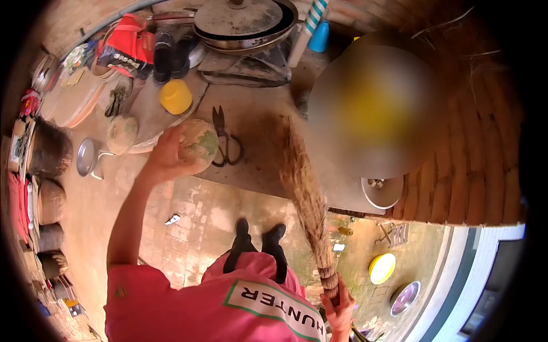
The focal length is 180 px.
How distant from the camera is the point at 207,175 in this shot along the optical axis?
47.6 centimetres

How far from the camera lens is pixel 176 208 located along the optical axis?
48.01 inches

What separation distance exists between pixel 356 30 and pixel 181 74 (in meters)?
0.727

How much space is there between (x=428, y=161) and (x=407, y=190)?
0.115 meters

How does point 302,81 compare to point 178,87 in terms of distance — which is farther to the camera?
point 302,81

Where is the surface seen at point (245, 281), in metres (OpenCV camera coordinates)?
(-0.035, 0.210, 0.260)

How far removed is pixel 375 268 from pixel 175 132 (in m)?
1.726

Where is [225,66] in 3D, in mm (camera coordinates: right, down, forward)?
(-124, -302, 477)

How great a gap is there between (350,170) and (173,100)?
1.856ft

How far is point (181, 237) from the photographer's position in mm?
1190

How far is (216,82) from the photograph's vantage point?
53.1 centimetres

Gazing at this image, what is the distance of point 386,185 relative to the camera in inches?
17.99

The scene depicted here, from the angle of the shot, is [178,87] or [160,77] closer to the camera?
[178,87]

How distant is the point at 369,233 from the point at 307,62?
4.848 ft

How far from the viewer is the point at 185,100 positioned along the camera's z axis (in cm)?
47.1

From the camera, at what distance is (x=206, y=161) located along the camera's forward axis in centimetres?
42.4

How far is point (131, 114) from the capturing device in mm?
494

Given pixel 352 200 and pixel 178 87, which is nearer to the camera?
pixel 178 87

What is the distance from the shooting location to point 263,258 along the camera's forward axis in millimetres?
476

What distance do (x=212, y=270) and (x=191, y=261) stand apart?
0.969m

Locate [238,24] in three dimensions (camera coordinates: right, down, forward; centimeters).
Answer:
(-7.4, -38.9, 37.3)
